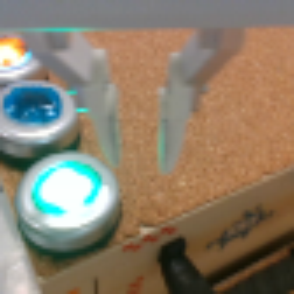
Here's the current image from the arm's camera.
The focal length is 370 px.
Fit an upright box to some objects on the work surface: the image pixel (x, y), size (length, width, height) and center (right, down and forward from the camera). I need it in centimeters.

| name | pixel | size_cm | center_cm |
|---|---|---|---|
| round silver button light | [68, 201] | [6.5, 6.4, 3.9] | [-5.5, 4.3, 25.9] |

